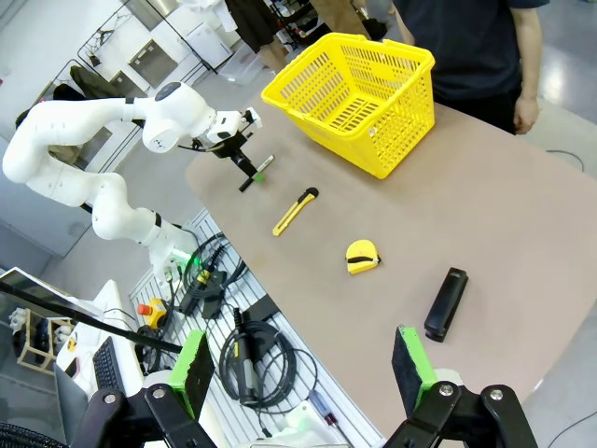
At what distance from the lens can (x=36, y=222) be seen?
3446 mm

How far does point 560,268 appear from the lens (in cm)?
43.9

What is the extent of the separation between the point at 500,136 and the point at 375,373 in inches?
20.97

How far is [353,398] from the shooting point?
52.6cm

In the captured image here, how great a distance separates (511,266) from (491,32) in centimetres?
56.2

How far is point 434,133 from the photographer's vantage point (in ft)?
2.285

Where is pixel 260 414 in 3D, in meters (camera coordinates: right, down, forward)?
(-0.092, 0.449, 0.740)

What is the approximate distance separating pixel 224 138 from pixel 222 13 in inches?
66.97

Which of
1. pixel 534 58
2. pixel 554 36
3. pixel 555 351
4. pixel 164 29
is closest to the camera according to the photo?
pixel 555 351

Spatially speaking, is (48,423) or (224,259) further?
(48,423)

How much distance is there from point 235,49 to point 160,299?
3.993 metres

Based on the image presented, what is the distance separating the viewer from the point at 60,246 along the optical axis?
3.812 m

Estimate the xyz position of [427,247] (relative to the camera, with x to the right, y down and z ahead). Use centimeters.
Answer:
(23.6, 3.1, 58.8)

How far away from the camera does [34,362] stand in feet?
7.659

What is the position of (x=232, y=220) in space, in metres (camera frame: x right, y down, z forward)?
(-0.177, -0.027, 0.901)

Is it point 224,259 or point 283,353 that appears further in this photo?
point 224,259

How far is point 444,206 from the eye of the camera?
606 millimetres

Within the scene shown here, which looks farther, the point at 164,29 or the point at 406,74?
the point at 164,29

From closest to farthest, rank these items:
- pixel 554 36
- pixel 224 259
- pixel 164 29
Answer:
pixel 224 259 → pixel 554 36 → pixel 164 29

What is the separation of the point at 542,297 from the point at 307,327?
1.419 ft

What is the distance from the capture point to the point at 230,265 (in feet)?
3.364

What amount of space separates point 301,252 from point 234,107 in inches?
106.70

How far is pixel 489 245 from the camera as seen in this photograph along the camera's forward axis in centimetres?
52.7
